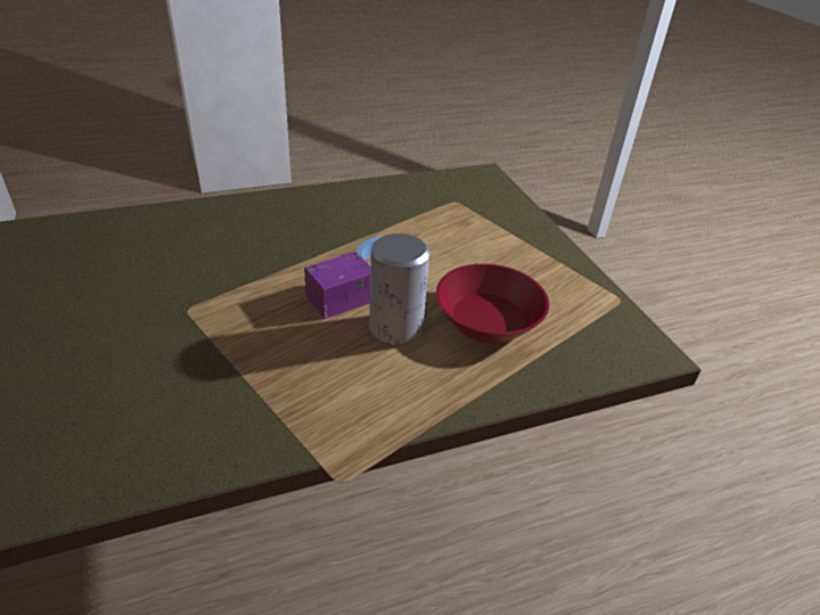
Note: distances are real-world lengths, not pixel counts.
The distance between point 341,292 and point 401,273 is 118 millimetres.
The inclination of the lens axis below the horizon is 39°.
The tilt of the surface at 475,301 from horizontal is 1°.
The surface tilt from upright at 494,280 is 34°.
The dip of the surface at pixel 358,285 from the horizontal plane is 89°.
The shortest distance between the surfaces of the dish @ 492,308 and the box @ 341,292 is 77 millimetres.
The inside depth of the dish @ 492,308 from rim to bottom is 32 millimetres.
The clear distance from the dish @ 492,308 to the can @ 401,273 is 17 millimetres.
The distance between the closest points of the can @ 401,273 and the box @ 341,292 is 26 millimetres.
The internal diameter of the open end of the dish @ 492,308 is 133 millimetres.
